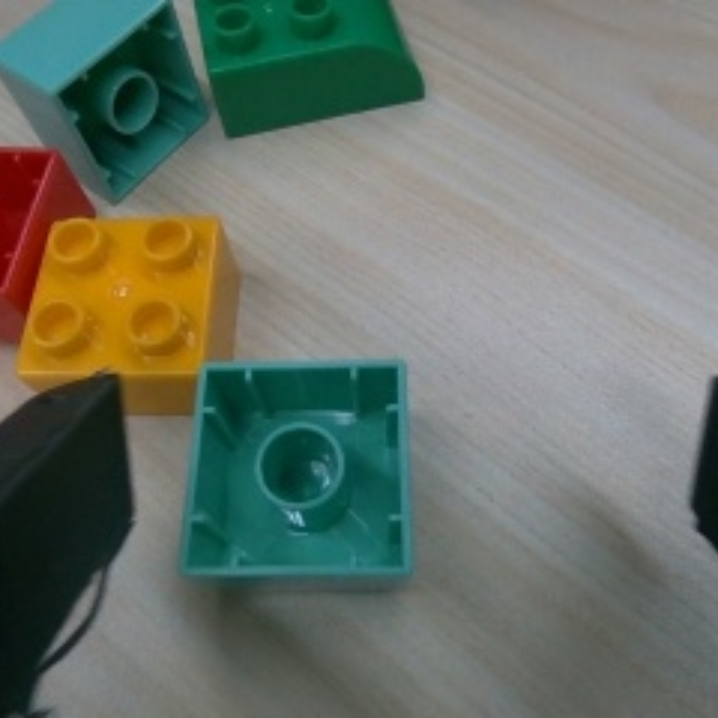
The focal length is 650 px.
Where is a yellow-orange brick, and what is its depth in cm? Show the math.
Pixel: (127, 306)
Opposite edges: (28, 315), (234, 315)
Size in pixels = 234 - 28 = 206 px
Physical size ≈ 3.5 cm
Distance from the camera = focal length × physical size / size in pixels = 650 × 3.5 / 206 = 11.0 cm
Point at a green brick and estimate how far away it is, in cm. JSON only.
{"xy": [306, 58], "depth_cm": 13.6}
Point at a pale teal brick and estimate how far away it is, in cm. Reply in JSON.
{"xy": [103, 91], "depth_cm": 12.9}
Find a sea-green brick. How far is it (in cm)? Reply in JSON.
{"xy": [300, 474], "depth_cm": 11.2}
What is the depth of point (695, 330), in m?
0.126
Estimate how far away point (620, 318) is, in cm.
12.7
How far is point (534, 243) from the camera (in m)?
0.136
